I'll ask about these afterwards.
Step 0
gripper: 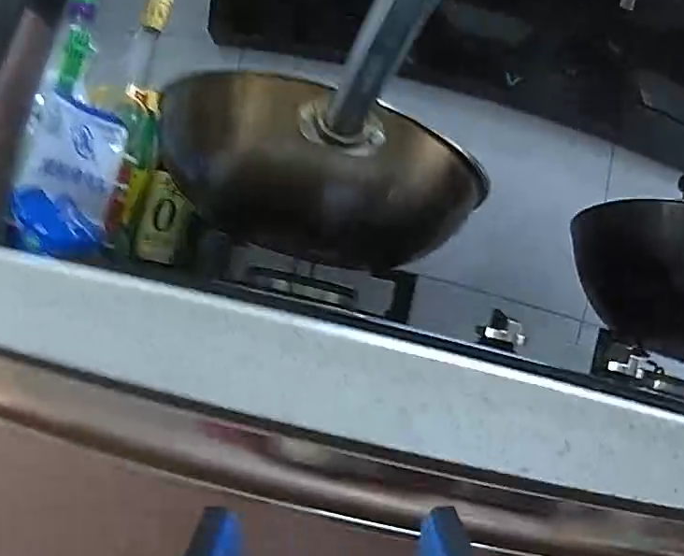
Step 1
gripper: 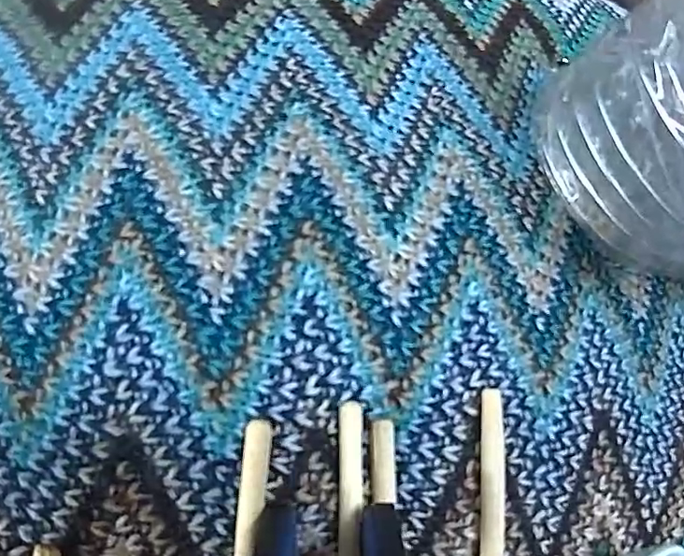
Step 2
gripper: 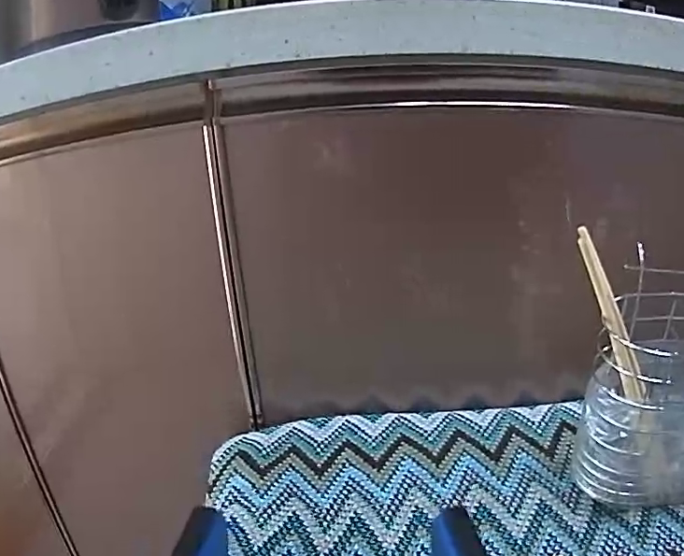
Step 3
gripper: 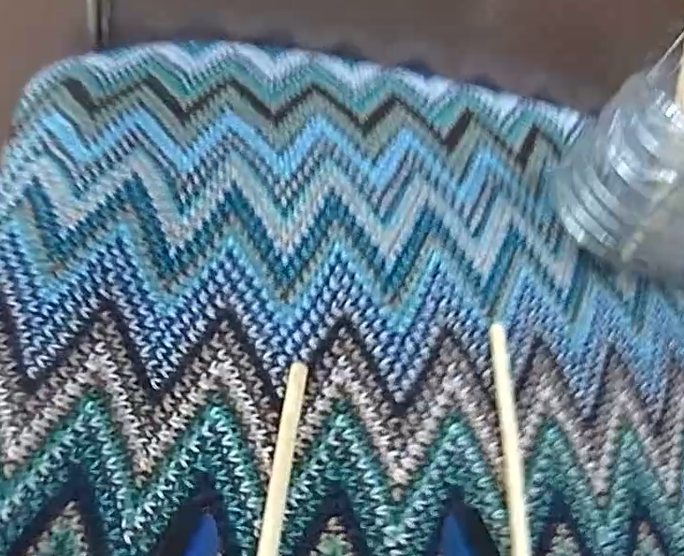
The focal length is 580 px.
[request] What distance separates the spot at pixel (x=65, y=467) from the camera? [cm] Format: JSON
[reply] {"result_cm": 15.2}
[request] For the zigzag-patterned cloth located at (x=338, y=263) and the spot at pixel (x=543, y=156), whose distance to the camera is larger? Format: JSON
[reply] {"result": "spot at pixel (x=543, y=156)"}
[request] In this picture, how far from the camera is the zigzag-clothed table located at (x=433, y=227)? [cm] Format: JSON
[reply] {"result_cm": 25.7}
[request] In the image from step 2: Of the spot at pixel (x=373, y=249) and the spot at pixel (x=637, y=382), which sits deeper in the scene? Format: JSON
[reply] {"result": "spot at pixel (x=373, y=249)"}
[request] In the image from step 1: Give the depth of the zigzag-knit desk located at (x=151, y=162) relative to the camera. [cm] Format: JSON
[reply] {"result_cm": 13.4}
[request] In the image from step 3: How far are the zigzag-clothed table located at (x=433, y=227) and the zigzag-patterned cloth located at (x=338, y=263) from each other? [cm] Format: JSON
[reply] {"result_cm": 5.3}
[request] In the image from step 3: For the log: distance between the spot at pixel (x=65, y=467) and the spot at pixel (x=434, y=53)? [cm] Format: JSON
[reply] {"result_cm": 30.9}
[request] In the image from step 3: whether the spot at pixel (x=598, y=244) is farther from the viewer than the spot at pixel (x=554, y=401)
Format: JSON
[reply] {"result": true}
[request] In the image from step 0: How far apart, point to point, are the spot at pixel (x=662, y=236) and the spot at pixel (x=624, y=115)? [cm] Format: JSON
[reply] {"result_cm": 42.5}
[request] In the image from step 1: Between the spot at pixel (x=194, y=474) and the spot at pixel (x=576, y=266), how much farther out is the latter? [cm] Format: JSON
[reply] {"result_cm": 5.3}
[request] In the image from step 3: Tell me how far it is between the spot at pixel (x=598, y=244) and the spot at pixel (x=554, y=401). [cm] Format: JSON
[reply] {"result_cm": 9.7}
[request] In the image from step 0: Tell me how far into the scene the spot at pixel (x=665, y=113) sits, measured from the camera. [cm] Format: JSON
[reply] {"result_cm": 76.5}
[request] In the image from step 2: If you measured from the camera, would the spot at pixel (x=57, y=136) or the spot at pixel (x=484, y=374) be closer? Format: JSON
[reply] {"result": "spot at pixel (x=57, y=136)"}
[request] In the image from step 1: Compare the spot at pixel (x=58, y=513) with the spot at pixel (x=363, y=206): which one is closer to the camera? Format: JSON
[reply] {"result": "spot at pixel (x=58, y=513)"}
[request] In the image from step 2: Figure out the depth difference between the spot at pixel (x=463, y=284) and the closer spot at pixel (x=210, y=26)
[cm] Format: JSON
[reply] {"result_cm": 7.3}
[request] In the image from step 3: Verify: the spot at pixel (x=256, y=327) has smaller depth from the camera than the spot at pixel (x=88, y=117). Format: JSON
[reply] {"result": true}
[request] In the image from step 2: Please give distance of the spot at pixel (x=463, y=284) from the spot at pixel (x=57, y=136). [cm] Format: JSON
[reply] {"result_cm": 35.1}
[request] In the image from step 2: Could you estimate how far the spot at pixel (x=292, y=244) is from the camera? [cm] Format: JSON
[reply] {"result_cm": 44.7}
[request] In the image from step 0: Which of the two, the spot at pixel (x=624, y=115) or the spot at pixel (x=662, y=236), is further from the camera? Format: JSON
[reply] {"result": "spot at pixel (x=624, y=115)"}
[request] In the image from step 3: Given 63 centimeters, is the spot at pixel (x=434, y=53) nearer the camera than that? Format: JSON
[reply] {"result": true}
